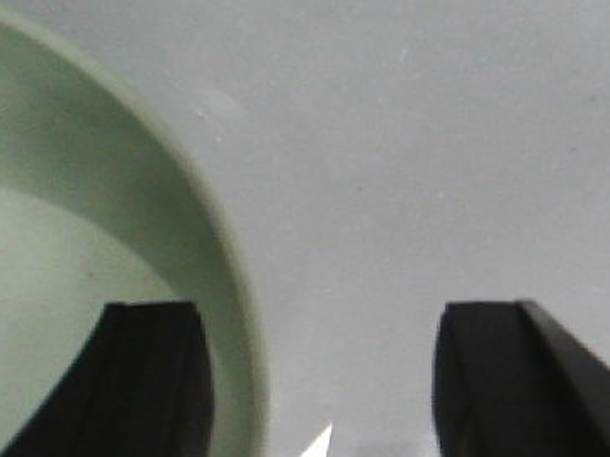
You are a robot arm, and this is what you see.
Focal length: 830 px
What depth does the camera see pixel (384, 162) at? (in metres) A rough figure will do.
about 0.17 m
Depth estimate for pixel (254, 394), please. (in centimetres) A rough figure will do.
about 17 cm
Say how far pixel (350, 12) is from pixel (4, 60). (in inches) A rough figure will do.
about 3 in
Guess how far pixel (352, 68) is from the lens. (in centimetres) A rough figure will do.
about 17 cm
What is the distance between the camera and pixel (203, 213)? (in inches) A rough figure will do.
about 7 in
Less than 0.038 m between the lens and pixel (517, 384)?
no
